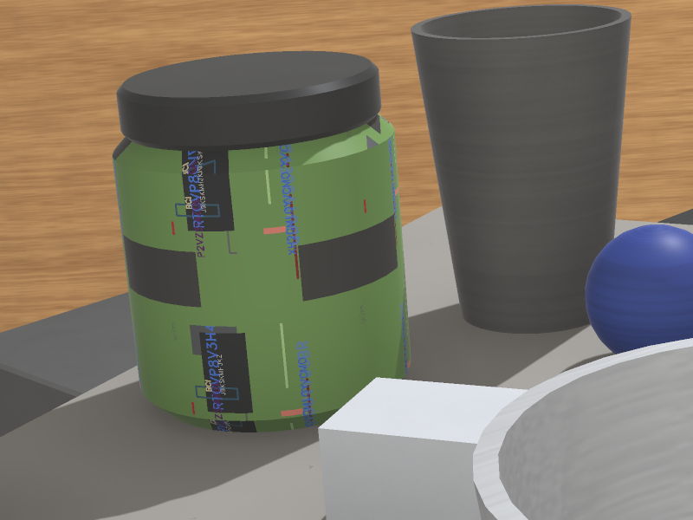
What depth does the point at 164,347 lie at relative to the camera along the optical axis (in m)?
0.477

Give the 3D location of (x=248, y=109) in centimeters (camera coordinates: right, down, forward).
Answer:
(-2.7, -4.1, 44.9)

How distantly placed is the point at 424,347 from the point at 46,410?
1.290 m

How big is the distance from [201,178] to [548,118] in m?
0.121

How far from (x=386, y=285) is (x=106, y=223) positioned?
2373 mm

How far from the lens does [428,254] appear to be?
640 mm

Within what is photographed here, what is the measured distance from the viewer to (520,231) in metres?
0.529

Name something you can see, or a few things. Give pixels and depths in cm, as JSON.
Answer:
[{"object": "cup", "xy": [526, 153], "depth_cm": 51.8}, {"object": "ball", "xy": [642, 289], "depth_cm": 48.1}]

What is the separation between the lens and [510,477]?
20.2 centimetres

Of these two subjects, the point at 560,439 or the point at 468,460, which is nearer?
the point at 560,439

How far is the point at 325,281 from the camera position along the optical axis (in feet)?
1.522

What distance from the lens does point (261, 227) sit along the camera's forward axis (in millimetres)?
455

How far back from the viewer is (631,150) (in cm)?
271.1

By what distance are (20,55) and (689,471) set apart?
2.609 meters

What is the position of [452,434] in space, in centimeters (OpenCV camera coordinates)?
(2.5, 4.1, 38.8)

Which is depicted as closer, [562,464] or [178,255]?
[562,464]

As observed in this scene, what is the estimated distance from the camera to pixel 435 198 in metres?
2.760

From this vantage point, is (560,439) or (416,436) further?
(416,436)
